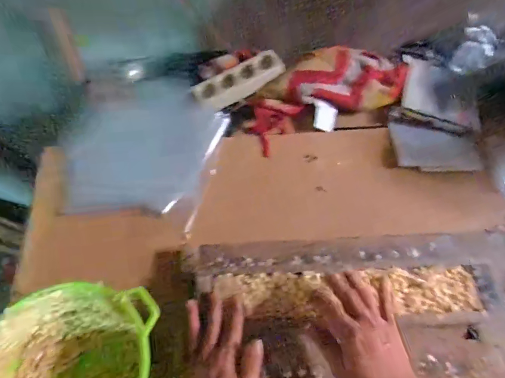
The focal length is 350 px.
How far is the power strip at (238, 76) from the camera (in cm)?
71.0
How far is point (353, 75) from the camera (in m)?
0.680
